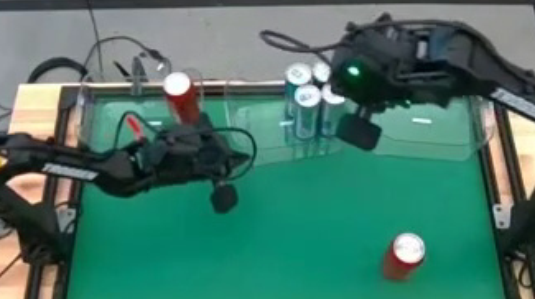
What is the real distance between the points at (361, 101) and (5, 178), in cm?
50.2
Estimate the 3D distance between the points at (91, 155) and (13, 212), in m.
0.154
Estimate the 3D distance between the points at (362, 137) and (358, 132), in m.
0.010
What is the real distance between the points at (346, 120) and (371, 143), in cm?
4.9
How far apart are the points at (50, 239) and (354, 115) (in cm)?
56.9
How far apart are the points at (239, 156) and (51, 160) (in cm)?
36.4
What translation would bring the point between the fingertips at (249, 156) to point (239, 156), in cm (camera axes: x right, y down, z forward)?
-1.8, 0.0, -1.8
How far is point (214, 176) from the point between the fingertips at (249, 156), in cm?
9.6
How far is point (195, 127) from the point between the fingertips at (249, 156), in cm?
12.2
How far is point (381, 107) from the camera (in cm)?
75.9
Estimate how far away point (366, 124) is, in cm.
74.2
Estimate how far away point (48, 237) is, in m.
0.904
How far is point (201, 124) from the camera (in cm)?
96.8
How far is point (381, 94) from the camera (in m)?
0.694
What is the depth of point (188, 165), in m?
0.916
